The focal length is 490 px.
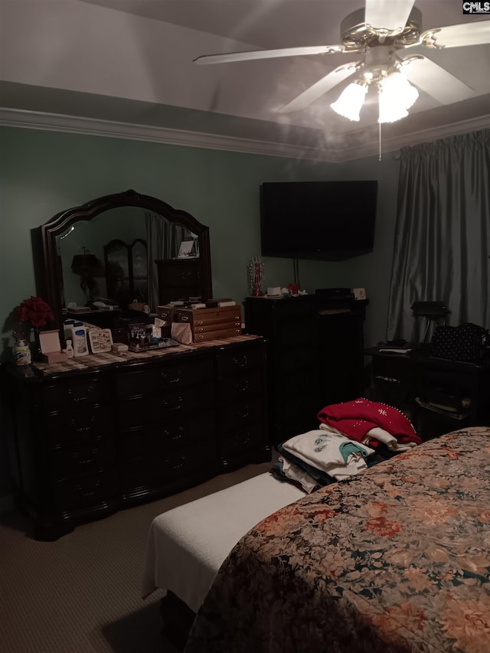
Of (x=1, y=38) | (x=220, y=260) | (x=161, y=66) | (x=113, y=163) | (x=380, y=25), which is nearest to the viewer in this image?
(x=380, y=25)

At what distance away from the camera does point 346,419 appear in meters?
2.35

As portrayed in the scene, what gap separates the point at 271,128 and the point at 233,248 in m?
0.95

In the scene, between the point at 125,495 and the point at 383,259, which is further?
the point at 383,259

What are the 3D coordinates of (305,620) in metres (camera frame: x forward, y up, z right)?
(1.24, -0.74, 0.15)

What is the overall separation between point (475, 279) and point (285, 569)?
121 inches

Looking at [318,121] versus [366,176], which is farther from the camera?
[366,176]

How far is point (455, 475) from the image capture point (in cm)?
172

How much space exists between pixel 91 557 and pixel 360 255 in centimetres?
333

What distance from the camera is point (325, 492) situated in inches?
66.8

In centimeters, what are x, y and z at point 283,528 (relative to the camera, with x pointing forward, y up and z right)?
(149, -61, 12)

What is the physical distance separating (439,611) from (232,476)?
2.40 meters

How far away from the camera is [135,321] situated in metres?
3.39

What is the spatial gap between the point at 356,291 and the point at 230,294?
1242 millimetres

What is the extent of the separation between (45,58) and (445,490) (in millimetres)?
2613

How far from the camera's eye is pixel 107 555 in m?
2.59

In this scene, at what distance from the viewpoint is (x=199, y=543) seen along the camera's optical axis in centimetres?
177

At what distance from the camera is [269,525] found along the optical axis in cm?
154

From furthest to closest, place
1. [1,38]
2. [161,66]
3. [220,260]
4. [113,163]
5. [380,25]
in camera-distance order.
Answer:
[220,260]
[113,163]
[161,66]
[1,38]
[380,25]

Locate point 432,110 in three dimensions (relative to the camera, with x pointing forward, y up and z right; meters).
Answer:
(3.29, 1.44, 1.26)

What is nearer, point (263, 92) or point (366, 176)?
point (263, 92)

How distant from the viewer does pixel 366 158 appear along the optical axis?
4402 millimetres

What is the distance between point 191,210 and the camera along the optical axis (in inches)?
145
